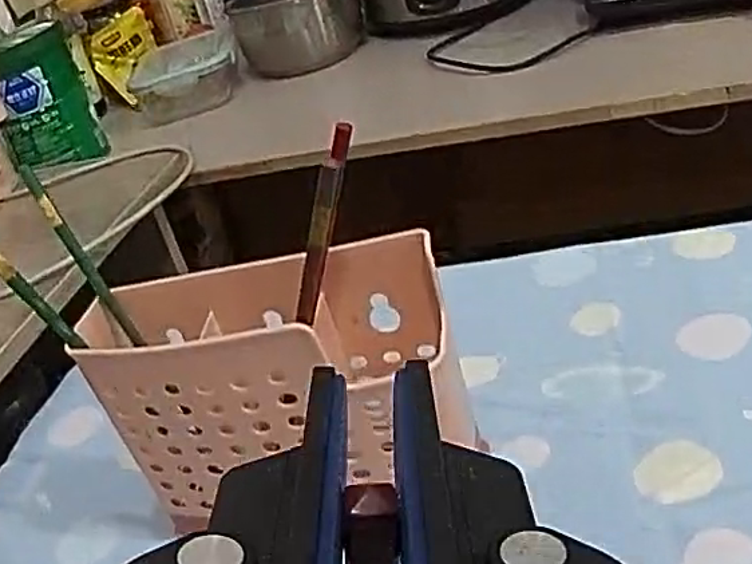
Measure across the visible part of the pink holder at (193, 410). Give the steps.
Actual size ≈ 18.0 cm
Opposite edges: (111, 419), (447, 338)
Apparent size = √((447 - 111)² + (419 - 338)²) = 346 px
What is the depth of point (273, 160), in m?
0.865
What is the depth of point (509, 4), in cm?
110.3
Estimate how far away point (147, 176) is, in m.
0.834
